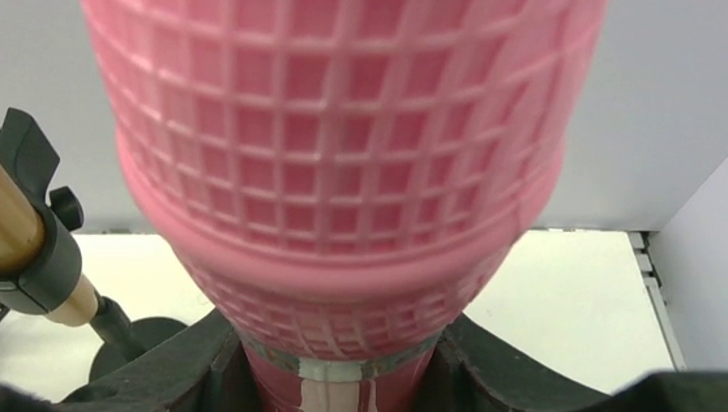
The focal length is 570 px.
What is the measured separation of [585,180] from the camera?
58.5 cm

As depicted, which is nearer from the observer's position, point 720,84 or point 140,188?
point 140,188

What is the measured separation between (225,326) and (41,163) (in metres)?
0.24

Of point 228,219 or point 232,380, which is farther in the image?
point 232,380

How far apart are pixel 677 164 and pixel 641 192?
5.0cm

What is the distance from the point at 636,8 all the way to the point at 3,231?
41.5 centimetres

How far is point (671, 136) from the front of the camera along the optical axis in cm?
52.9

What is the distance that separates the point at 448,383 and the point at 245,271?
3.8cm

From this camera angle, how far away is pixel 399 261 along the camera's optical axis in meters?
0.06

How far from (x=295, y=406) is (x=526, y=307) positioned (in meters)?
0.52

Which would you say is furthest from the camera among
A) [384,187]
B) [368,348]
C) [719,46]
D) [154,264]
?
[154,264]

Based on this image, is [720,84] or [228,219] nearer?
[228,219]

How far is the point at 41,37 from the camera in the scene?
0.40 m

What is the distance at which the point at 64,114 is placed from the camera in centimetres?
47.0

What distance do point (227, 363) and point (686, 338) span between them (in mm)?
656

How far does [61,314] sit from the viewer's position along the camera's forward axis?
307 millimetres

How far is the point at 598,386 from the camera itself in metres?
0.55

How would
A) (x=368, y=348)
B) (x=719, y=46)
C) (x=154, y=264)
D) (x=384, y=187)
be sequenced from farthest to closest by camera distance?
1. (x=154, y=264)
2. (x=719, y=46)
3. (x=368, y=348)
4. (x=384, y=187)

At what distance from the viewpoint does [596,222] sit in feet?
2.14

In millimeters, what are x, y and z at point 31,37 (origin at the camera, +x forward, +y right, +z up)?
(402, -241, 123)

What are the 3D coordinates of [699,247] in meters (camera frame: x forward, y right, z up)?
(0.597, 0.351, -0.043)

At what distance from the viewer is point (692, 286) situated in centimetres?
60.8

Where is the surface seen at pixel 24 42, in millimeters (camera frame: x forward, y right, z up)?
(404, -248, 120)
